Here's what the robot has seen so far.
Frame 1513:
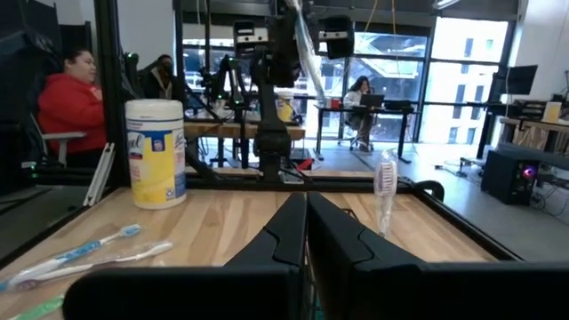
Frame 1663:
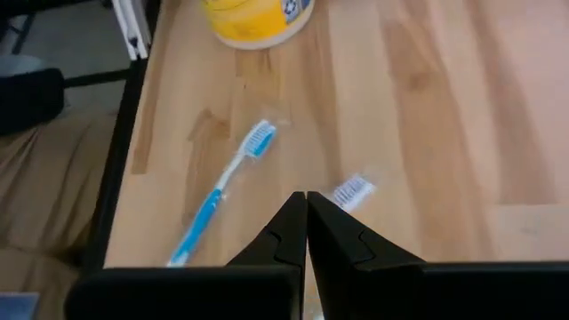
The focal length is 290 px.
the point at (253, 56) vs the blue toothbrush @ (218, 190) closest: the blue toothbrush @ (218, 190)
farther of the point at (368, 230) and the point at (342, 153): the point at (342, 153)
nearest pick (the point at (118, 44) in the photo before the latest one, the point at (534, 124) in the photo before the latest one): the point at (118, 44) in the photo before the latest one
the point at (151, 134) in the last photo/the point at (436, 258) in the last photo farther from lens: the point at (151, 134) in the last photo
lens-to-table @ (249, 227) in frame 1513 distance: 53 centimetres
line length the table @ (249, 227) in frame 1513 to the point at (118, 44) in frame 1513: 49 centimetres
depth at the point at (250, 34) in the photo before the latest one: 43 centimetres
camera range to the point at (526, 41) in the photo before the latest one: 447 centimetres
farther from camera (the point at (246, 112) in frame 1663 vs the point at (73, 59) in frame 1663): the point at (73, 59) in frame 1663
